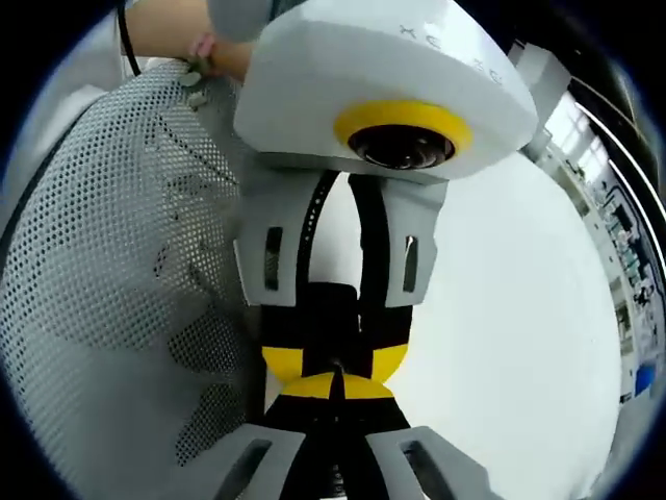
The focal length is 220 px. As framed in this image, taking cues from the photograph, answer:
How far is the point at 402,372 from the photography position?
14.8 centimetres

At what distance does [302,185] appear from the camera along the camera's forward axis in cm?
8.3

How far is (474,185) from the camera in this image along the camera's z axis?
0.938 feet

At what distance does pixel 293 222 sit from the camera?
8.9 cm

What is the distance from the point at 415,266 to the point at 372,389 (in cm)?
6.1

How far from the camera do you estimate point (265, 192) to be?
0.269 feet

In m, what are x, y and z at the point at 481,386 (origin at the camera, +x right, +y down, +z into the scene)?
(0.136, 0.112, 0.147)

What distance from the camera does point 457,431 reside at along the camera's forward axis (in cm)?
12.6

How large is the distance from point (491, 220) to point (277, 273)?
0.306 metres

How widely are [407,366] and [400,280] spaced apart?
0.090 m

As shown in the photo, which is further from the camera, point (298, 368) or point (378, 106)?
point (298, 368)

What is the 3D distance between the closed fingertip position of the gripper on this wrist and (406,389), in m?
0.060

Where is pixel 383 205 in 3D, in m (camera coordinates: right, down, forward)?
(0.021, -0.025, 0.090)

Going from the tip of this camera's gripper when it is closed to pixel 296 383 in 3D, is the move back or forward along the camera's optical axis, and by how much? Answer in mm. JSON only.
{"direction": "back", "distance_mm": 34}

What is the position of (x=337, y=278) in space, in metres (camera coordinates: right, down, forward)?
(0.003, 0.011, 0.176)

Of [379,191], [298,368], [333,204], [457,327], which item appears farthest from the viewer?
[333,204]

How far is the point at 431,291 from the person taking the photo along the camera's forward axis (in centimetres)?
18.4

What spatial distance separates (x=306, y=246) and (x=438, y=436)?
0.306 feet

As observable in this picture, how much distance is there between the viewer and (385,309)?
110 millimetres

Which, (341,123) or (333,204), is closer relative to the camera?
(341,123)

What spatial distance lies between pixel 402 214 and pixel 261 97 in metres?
0.076

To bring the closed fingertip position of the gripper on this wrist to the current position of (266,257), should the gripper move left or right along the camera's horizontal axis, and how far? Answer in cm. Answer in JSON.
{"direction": "left", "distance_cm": 4.1}

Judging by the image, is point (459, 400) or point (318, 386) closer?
point (318, 386)

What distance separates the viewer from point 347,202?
216mm

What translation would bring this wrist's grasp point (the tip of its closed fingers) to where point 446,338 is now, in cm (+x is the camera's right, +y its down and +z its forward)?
(8.6, 0.7, 3.8)

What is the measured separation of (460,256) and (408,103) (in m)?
0.220

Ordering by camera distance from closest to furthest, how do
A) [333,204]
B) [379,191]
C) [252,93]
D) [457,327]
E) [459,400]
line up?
[252,93], [379,191], [459,400], [457,327], [333,204]
